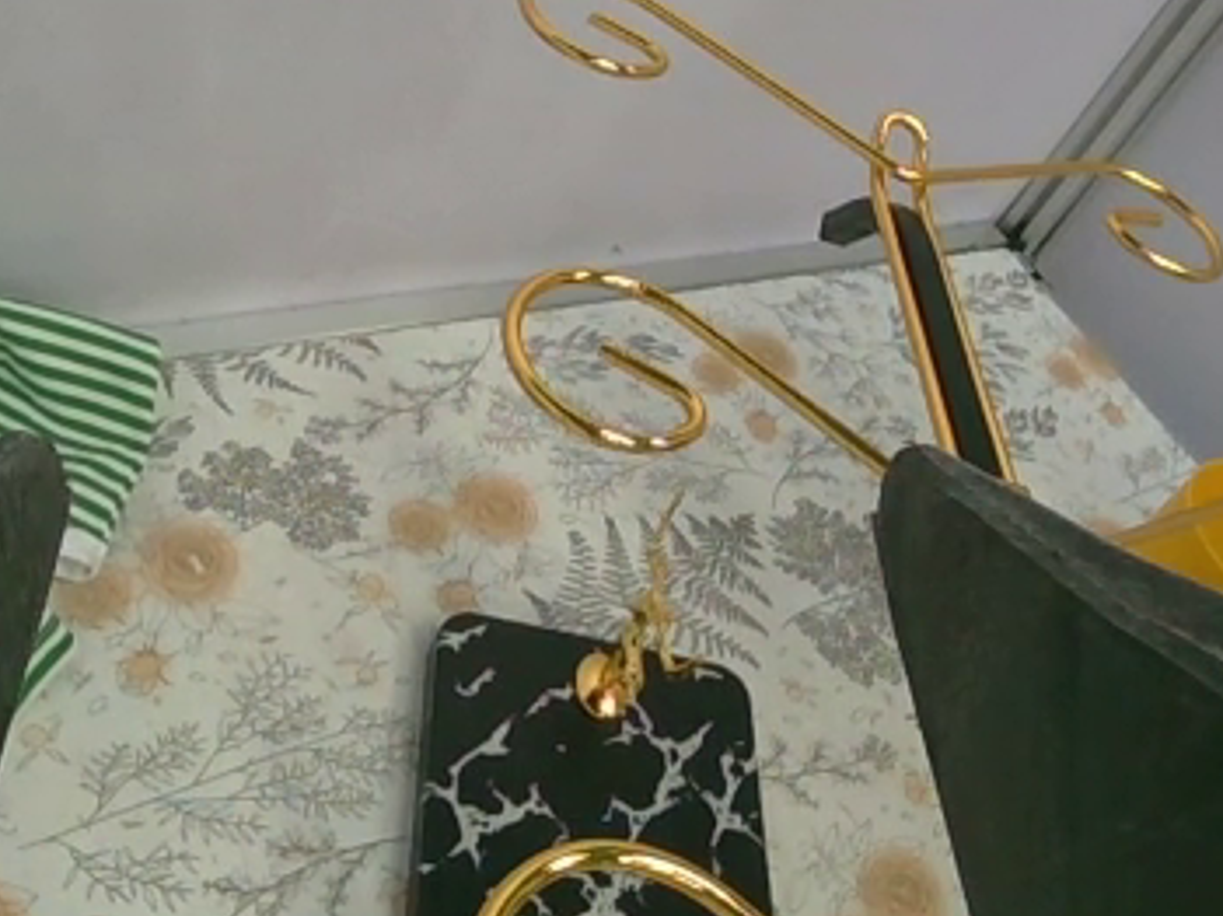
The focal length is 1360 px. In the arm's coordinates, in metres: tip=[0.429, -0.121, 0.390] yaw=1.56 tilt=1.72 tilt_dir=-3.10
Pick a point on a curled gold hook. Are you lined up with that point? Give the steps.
Curled gold hook: at (585, 858)
Where the gripper would land if lowered straight down: below the image
Error right in the image ≈ 0.154 m
Error up in the image ≈ 0.141 m
Image right, in the arm's axes = (cos(yaw), sin(yaw)) = (cos(1.56), sin(1.56)) = (0.011, 1.000)
Image up, in the arm's axes = (-sin(yaw), cos(yaw)) = (-1.000, 0.011)
Move = error right · image right + error up · image up = 0.154 · (0.011, 1.000) + 0.141 · (-1.000, 0.011) = (-0.139, 0.156) m
Goal = tip + move = (0.429, -0.121) + (-0.139, 0.156) = (0.290, 0.035) m
Distance to move = √((-0.139)² + 0.156²) = 0.209 m
Lined up (within 0.02 m)? 0.209 ≥ 0.02, so no
